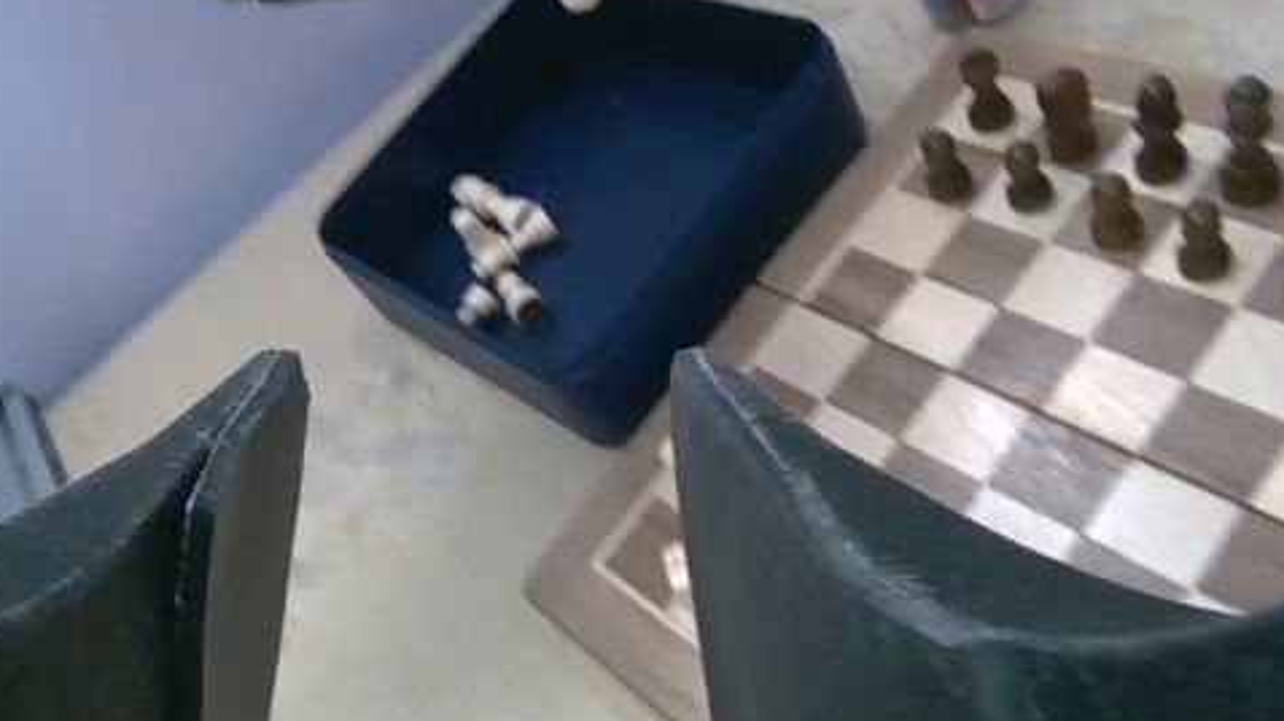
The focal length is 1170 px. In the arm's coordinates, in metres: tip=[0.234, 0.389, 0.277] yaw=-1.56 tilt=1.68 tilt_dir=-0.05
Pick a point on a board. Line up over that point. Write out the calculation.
Board: at (1226, 450)
Where the gripper would land: below the picture
Error right in the picture ≈ 0.108 m
Error up in the picture ≈ 0.099 m
Picture right, in the arm's axes = (cos(yaw), sin(yaw)) = (cos(-1.56), sin(-1.56)) = (0.011, -1.000)
Picture up, in the arm's axes = (-sin(yaw), cos(yaw)) = (1.000, 0.011)
Move = error right × picture right + error up × picture up = 0.108 × (0.011, -1.000) + 0.099 × (1.000, 0.011) = (0.100, -0.107) m
Target = tip + move = (0.234, 0.389) + (0.100, -0.107) = (0.334, 0.282) m
Length of the move = √(0.100² + (-0.107)²) = 0.146 m
Lined up before moving (within 0.02 m)? 0.146 ≥ 0.02, so no
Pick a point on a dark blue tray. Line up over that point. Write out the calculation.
Dark blue tray: at (655, 111)
Where the gripper would land: below the picture
Error right in the picture ≈ -0.042 m
Error up in the picture ≈ 0.353 m
Picture right, in the arm's axes = (cos(yaw), sin(yaw)) = (cos(-1.56), sin(-1.56)) = (0.011, -1.000)
Picture up, in the arm's axes = (-sin(yaw), cos(yaw)) = (1.000, 0.011)
Move = error right × picture right + error up × picture up = -0.042 × (0.011, -1.000) + 0.353 × (1.000, 0.011) = (0.353, 0.046) m
Target = tip + move = (0.234, 0.389) + (0.353, 0.046) = (0.587, 0.435) m
Length of the move = √(0.353² + 0.046²) = 0.356 m
Lined up before moving (within 0.02 m)? 0.356 ≥ 0.02, so no
